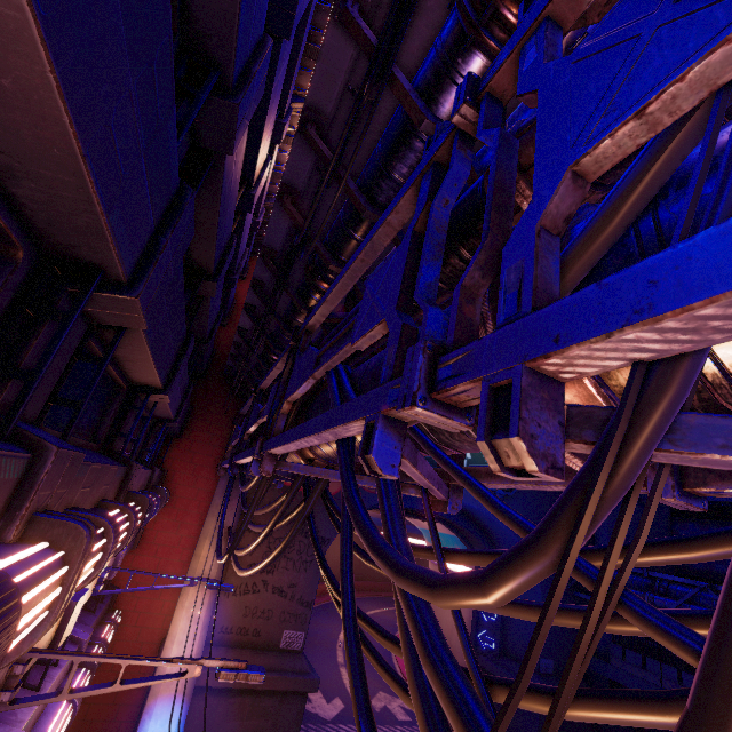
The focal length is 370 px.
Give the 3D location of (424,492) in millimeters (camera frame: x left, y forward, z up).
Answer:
(-563, 3500, -1209)

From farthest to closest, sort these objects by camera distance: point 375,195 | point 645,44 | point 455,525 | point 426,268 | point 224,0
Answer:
1. point 455,525
2. point 375,195
3. point 224,0
4. point 426,268
5. point 645,44

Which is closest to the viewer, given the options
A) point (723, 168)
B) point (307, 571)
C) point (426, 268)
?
point (723, 168)

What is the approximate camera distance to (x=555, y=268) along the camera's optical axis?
56.7 inches

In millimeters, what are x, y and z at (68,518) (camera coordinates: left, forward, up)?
(2546, 3127, -1305)

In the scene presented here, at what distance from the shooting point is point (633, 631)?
6.73ft

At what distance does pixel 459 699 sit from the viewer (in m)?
1.91

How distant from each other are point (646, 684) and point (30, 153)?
2820cm

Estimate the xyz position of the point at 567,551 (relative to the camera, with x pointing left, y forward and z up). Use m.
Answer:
(-0.58, 1.05, -0.53)

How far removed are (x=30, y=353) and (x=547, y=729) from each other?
14.0 ft

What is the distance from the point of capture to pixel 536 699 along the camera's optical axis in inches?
81.0

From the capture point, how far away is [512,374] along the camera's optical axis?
125 cm

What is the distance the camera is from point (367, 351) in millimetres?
5719

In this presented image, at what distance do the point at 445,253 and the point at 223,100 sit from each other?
12.2 feet

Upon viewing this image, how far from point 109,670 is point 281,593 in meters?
6.83

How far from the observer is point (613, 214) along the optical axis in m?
1.55

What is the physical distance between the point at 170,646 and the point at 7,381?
40.0 feet

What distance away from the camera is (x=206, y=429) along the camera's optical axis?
17.7 metres

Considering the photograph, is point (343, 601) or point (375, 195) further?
point (375, 195)

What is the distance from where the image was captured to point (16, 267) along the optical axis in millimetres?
2830

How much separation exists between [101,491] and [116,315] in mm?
3455

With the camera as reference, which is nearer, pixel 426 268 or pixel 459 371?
pixel 459 371

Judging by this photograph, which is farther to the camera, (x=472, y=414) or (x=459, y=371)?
(x=472, y=414)
